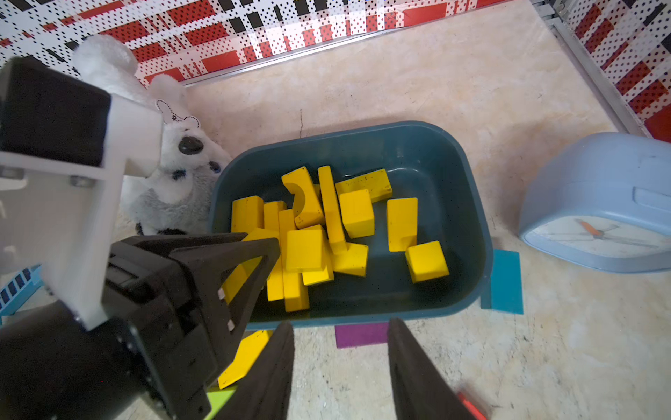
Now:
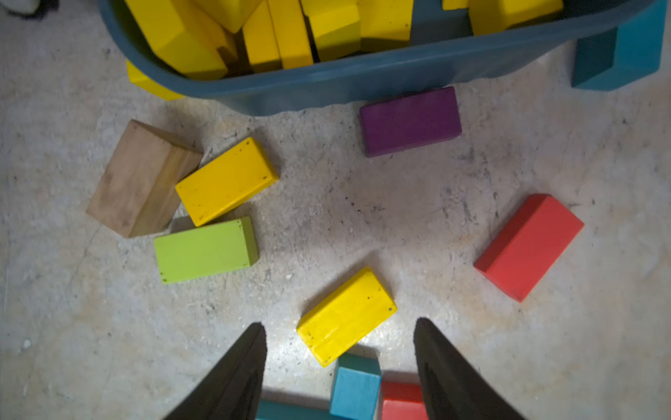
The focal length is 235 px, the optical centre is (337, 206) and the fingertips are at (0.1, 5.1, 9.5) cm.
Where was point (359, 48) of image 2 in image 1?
[332, 279]
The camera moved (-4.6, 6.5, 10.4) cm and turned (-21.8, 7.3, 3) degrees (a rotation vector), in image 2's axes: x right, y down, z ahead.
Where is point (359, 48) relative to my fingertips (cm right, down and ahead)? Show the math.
Same point in image 1: (332, 279)
Lens distortion: small, but non-square pixels can throw off triangulation
Depth by eye ≈ 14.1 cm
Right of the camera ≈ 1.3 cm
Down from the camera ≈ -8.9 cm
From the fingertips = (right, down, depth) - fingertips = (1.3, -8.9, 14.1) - (0.1, 5.1, 9.5) = (1.2, -14.0, 4.6) cm
Between the fingers? no
